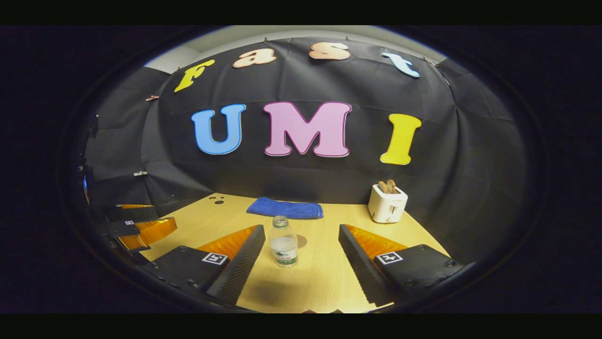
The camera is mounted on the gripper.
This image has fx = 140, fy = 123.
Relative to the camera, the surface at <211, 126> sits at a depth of 58.9 cm.
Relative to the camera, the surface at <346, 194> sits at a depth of 70.5 cm.
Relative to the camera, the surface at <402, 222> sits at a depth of 52.4 cm.
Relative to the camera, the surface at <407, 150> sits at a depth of 53.3 cm.
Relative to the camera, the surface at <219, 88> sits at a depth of 48.0 cm.
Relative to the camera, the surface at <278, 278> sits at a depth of 29.1 cm.
